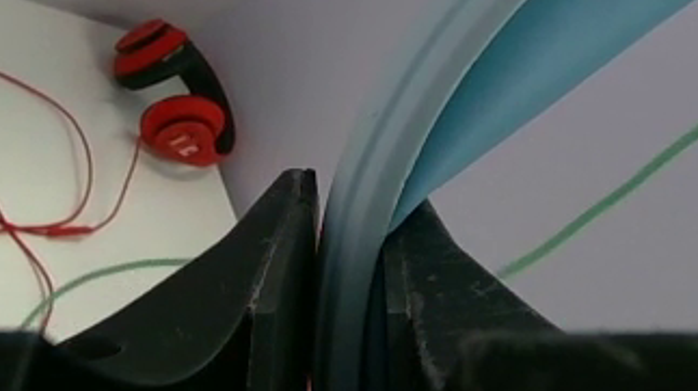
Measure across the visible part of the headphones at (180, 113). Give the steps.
True span ≈ 15.8 cm
Edge pixels: (144, 25), (202, 164)
Span in the image = √((202 − 144)² + (164 − 25)²) = 151 px
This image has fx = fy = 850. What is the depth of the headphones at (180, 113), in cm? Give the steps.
Depth = focal length × true span / span in the image = 850 × 15.8 / 151 = 88.9 cm
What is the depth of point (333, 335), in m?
0.112
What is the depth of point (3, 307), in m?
0.624
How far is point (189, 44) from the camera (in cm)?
90.1
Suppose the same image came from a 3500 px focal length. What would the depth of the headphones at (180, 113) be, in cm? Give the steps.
Depth = focal length × true span / span in the image = 3500 × 15.8 / 151 = 366.2 cm
